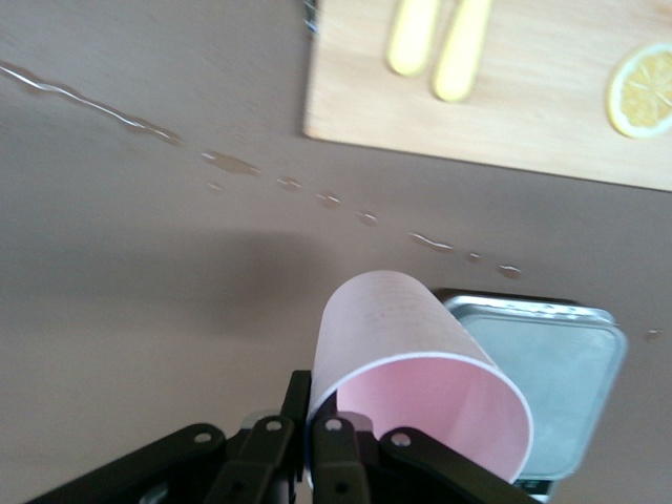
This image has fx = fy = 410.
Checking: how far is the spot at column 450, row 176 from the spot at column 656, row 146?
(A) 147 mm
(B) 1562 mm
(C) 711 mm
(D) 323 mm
A

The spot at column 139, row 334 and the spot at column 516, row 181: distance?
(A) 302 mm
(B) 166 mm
A

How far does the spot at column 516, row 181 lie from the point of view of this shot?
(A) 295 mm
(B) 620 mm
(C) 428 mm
A

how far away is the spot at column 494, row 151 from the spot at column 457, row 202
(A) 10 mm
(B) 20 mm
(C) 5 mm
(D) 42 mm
D

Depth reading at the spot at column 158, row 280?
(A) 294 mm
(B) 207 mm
A

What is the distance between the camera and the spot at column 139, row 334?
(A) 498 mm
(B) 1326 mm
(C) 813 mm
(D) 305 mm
D

